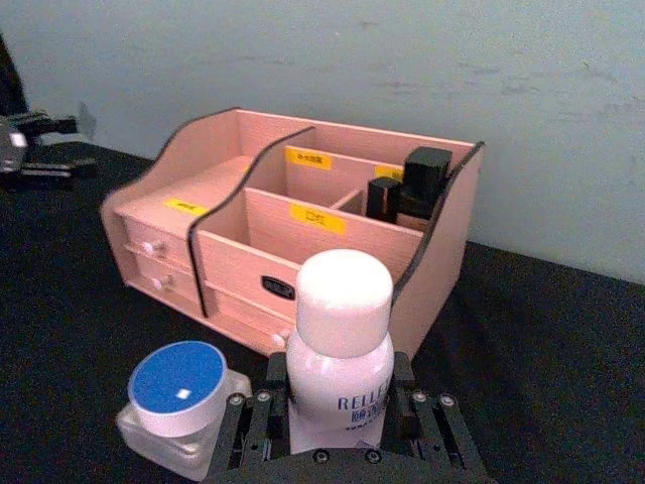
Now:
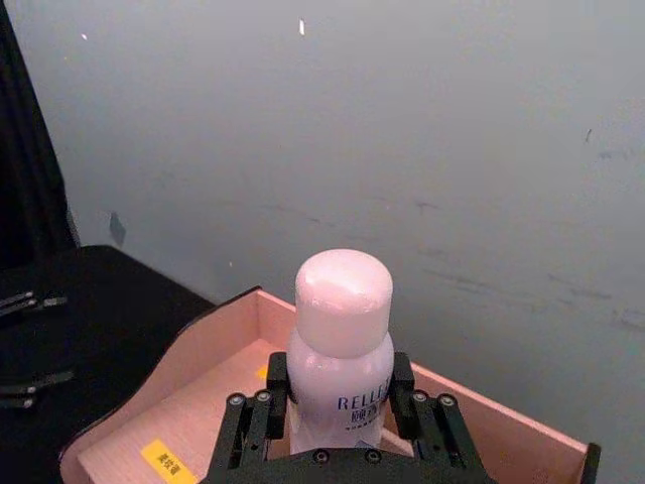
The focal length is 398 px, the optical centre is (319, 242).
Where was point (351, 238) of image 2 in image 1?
[310, 70]
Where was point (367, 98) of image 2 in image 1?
out of view
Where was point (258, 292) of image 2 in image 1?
[237, 111]
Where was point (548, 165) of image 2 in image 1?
out of view
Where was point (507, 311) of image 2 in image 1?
[431, 102]
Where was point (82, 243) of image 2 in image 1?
[47, 148]
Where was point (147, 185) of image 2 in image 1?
[116, 64]
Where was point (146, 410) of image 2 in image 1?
[159, 188]
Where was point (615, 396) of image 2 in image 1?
[504, 151]
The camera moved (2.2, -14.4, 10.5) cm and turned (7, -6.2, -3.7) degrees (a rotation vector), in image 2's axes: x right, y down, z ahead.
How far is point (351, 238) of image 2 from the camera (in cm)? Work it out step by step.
In image 1: (310, 70)
Lens distortion: small
Corrected for the turn = (310, 70) rotated by (-7, 6.2, 3.7) degrees = (362, 126)
Shift in y = 126 - 238 = -112 px
Pixels from centre = 126 - 242 = -116 px
Depth = (focal length × move down - pixels from centre × move ahead) / shift = (398 × (-14.4) - (-116) × 10.5) / (-112) = (-5731.2 - (-1218)) / (-112) = -4513.2 / (-112) = 40.3 cm
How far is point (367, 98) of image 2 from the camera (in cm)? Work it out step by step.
In image 1: out of view, so can't triangulate
Depth by eye ≈ 33.6 cm
